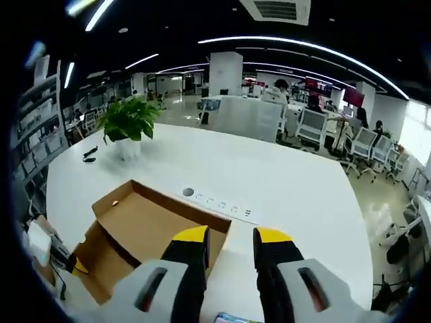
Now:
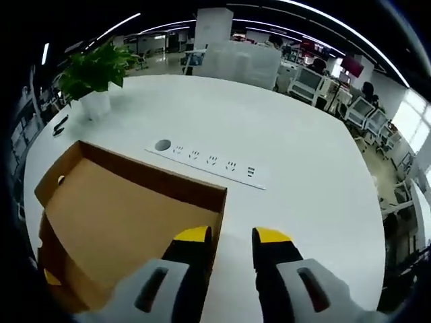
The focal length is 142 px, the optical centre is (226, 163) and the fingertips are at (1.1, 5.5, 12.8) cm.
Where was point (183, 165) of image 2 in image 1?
[202, 206]
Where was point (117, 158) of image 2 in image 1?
[159, 195]
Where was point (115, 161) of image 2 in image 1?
[157, 196]
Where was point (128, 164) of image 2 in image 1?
[166, 200]
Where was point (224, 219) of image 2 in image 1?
[227, 239]
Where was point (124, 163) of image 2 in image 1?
[164, 199]
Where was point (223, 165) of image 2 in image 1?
[230, 208]
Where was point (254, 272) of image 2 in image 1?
[255, 273]
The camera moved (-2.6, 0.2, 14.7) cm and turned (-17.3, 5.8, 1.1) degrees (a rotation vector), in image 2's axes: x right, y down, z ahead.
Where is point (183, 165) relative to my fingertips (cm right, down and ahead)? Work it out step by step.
In image 1: (202, 206)
Lens distortion: small
Corrected for the turn = (202, 206) rotated by (17.3, -5.8, -1.1) degrees = (189, 163)
Disparity in x = 189 - 183 = 6 px, too small to triangulate
Depth ≈ 28.5 cm
Right of the camera ≈ -8.9 cm
Down from the camera ≈ 0.3 cm
Offset = (right, down, depth) - fingertips = (-8.9, 0.3, 28.5) - (1.1, 5.5, 12.8) = (-10.0, -5.2, 15.7) cm
Between the fingers? no
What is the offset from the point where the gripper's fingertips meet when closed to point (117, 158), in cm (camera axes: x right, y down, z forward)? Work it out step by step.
In image 1: (159, 195)
Lens distortion: too large to triangulate
Depth ≈ 15.9 cm
Right of the camera ≈ -15.6 cm
Down from the camera ≈ -0.8 cm
Offset = (right, down, depth) - fingertips = (-15.6, -0.8, 15.9) - (1.1, 5.5, 12.8) = (-16.7, -6.3, 3.1) cm
Between the fingers? no
